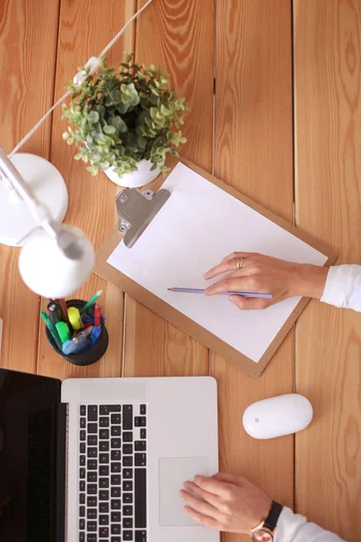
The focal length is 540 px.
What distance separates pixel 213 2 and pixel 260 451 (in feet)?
2.68

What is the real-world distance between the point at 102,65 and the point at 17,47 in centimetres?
30

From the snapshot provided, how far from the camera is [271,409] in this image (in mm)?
846

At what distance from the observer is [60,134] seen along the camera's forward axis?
0.97 metres

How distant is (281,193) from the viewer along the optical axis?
0.95 m

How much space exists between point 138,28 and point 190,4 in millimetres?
111

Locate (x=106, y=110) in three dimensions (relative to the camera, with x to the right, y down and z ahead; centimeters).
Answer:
(-11, -23, 78)

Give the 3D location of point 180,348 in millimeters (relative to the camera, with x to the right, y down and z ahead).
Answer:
(-1, 130, 902)

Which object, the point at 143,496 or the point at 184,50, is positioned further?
the point at 184,50

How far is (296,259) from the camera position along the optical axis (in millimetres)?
927

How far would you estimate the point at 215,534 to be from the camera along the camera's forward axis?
83 cm

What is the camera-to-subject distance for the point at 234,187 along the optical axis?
96 cm

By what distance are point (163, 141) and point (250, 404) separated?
44 cm

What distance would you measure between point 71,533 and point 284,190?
2.19 feet

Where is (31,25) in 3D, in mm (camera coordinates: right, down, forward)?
(-276, -456, 1002)

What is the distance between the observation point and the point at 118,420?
866 millimetres

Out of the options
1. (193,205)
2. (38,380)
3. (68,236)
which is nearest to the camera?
(68,236)

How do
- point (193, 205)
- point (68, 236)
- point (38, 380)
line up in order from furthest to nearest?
point (193, 205), point (38, 380), point (68, 236)

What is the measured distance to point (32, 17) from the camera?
1.00 m

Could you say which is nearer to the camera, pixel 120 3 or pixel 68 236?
pixel 68 236

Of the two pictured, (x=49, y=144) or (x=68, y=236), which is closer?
(x=68, y=236)

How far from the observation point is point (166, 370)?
2.95 feet

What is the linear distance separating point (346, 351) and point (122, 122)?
1.70ft
